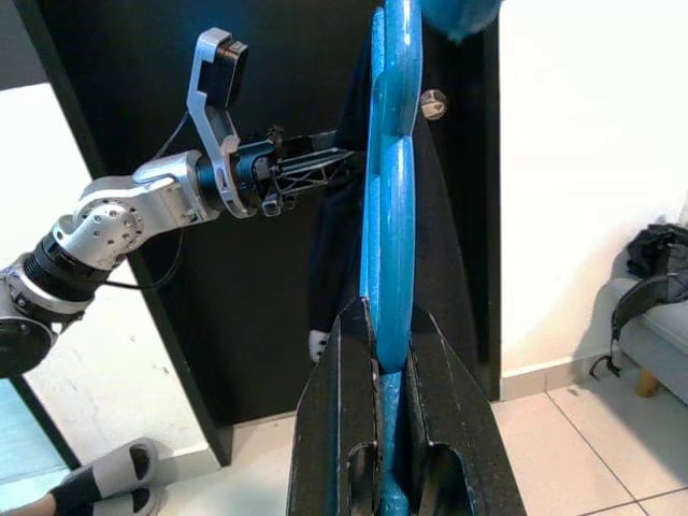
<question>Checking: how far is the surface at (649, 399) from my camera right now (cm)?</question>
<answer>110.7 centimeters</answer>
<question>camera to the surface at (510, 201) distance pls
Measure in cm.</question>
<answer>99.7 centimeters</answer>
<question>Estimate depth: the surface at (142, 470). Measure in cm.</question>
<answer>108.9 centimeters</answer>
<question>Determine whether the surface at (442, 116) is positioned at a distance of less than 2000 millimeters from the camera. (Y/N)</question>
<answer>Y</answer>
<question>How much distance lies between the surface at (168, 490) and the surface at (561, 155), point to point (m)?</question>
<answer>1.282 meters</answer>
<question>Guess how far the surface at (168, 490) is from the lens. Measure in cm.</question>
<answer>114.1 centimeters</answer>
